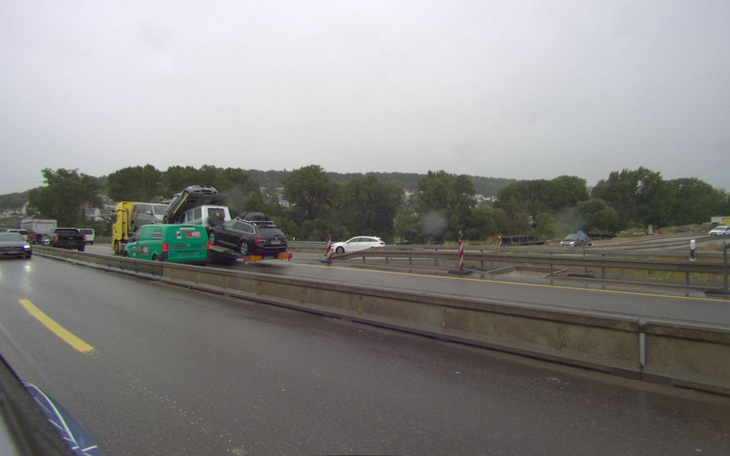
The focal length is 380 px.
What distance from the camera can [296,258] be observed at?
1692 cm

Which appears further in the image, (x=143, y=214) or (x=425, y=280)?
(x=143, y=214)

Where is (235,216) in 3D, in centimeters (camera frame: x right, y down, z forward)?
(-648, -50, 1986)

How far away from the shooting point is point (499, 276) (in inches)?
509

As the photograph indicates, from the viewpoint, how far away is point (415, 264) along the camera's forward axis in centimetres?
1766

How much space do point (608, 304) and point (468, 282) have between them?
168 inches

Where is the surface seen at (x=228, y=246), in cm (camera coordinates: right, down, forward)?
(-619, 92, 1792)

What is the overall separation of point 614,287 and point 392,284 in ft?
20.0

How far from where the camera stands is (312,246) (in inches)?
1358

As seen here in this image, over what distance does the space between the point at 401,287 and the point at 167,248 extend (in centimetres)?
878

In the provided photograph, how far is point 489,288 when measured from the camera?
10.2 meters

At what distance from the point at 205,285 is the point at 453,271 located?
839 centimetres

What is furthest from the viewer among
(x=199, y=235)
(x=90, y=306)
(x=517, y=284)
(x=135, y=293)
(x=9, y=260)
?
(x=9, y=260)

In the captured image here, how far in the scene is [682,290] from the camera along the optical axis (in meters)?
9.48

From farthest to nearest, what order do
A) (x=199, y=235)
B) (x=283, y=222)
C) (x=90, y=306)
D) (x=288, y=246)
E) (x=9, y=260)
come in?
(x=9, y=260), (x=283, y=222), (x=288, y=246), (x=199, y=235), (x=90, y=306)

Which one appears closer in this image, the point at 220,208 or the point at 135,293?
the point at 135,293

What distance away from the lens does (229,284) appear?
899cm

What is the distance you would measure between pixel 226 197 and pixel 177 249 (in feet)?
24.2

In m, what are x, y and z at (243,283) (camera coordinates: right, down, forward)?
(-2.66, 1.26, 8.69)

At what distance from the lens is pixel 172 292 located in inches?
421

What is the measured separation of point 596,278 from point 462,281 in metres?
4.15

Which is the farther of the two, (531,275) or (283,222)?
(283,222)

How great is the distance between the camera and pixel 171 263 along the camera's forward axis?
36.7 ft
